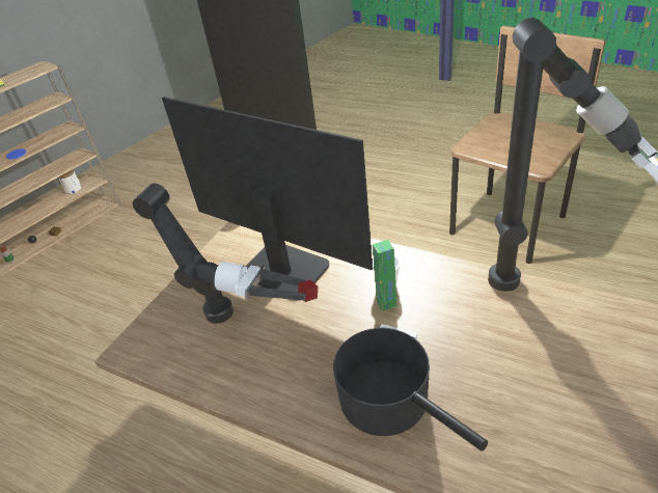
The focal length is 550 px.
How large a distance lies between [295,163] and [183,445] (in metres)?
1.191

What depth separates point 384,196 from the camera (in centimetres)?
293.2

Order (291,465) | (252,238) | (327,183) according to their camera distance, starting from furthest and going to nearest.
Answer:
(291,465)
(252,238)
(327,183)

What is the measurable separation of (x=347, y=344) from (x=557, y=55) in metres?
0.724

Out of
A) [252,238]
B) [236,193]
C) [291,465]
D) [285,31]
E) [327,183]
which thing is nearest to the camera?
[327,183]

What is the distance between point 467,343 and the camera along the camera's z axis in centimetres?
130.7

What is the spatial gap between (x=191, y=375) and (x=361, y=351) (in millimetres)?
417

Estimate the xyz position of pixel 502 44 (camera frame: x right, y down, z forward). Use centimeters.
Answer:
(73.8, -86.0, 233.8)

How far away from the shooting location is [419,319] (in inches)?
54.33

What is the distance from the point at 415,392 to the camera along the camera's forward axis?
1086 millimetres

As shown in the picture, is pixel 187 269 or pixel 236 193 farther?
pixel 236 193

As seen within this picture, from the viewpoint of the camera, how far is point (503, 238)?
51.42 inches

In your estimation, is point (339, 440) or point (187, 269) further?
point (187, 269)

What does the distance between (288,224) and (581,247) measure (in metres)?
1.622

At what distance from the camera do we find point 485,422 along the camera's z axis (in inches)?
45.11

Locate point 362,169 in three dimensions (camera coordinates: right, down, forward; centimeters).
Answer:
(7.2, -16.3, 117.0)

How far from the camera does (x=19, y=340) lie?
2.412 metres

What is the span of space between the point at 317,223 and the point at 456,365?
0.471 metres

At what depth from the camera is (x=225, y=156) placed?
55.13 inches

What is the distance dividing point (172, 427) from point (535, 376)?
133.5cm

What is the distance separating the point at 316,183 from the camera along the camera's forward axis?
4.185ft

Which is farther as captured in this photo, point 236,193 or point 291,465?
point 291,465

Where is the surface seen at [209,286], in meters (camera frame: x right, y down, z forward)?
(-0.294, 0.099, 1.351)
